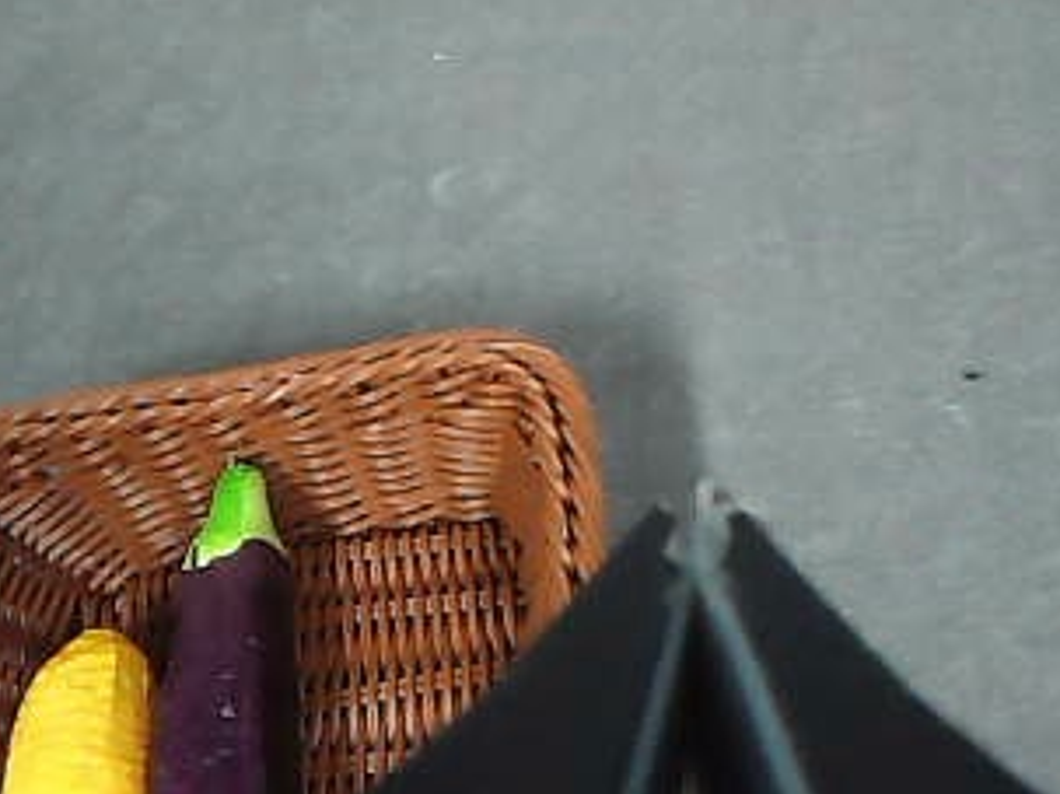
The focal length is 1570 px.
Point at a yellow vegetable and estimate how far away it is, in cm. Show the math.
Position in the image: (78, 732)
Edges: (12, 734), (148, 740)
Size in the image = √((148 − 12)² + (740 − 734)²) = 136 px
Actual size ≈ 3.5 cm
Depth = focal length × actual size ÷ size in the image = 1570 × 3.5 ÷ 136 = 40.4 cm
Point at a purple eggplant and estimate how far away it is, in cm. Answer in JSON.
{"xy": [225, 673], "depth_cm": 40.8}
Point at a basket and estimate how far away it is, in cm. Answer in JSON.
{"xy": [425, 456], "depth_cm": 44.9}
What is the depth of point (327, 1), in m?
0.58
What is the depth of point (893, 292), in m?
0.49
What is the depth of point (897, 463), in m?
0.46
